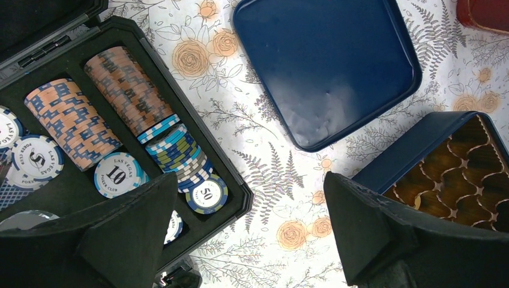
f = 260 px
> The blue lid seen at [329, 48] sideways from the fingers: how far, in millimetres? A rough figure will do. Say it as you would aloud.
Right: eighty-nine millimetres.
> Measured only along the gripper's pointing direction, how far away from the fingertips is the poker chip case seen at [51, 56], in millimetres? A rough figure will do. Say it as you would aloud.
One hundred six millimetres.
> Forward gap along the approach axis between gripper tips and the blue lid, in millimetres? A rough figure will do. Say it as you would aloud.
Two hundred two millimetres.
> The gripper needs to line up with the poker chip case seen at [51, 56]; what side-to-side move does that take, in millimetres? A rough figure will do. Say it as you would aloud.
Left: one hundred sixty-three millimetres.
